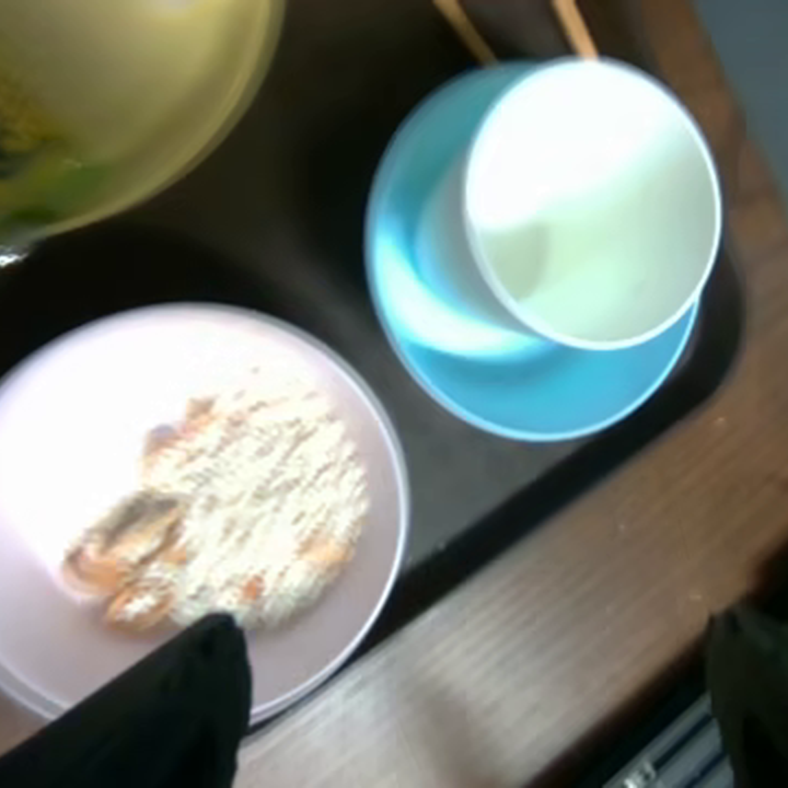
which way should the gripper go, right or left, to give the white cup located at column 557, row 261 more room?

Left

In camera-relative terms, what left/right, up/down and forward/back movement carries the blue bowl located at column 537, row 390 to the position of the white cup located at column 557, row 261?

Right 8 mm, up 48 mm and forward 7 mm

